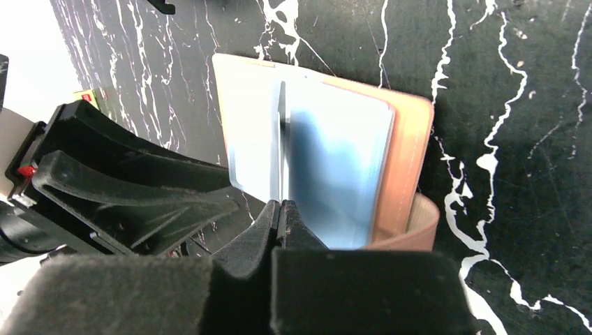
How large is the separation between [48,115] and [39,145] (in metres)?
0.58

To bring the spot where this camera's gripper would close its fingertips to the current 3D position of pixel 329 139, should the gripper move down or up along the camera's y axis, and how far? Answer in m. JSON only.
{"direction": "up", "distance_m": 0.034}

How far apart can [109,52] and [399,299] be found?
1.569ft

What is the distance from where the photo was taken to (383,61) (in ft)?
0.44

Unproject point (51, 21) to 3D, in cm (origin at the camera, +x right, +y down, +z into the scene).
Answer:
(-47.0, -28.6, 57.3)

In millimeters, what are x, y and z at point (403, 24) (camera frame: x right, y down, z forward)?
(43, -59, 122)

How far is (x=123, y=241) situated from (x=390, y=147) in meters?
0.17

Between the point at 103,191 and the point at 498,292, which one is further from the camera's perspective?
the point at 103,191

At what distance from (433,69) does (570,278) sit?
92mm

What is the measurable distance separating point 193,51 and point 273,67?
0.342ft

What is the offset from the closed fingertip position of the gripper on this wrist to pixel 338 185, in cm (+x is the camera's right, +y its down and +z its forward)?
(3.1, -1.0, 1.3)

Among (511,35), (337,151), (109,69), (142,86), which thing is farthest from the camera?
(109,69)

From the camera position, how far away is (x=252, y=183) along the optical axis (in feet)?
0.73

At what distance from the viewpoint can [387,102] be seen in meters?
0.13

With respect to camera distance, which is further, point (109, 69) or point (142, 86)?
point (109, 69)

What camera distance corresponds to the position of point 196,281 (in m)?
0.03

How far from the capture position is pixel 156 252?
0.21 metres

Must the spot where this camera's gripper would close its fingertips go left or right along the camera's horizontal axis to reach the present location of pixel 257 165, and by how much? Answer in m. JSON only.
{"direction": "left", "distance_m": 0.020}

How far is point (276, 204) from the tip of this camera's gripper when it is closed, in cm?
1.6

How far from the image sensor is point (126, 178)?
21.4 centimetres

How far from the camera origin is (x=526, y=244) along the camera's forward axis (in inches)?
4.57

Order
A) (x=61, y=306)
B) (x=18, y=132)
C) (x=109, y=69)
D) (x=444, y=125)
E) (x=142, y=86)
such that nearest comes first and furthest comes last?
(x=61, y=306) → (x=444, y=125) → (x=18, y=132) → (x=142, y=86) → (x=109, y=69)

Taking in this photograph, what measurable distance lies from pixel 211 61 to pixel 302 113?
0.11m

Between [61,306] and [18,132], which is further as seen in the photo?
[18,132]

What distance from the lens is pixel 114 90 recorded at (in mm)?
436

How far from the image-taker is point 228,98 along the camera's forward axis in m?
0.21

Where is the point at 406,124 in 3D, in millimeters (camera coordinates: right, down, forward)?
(46, -19, 125)
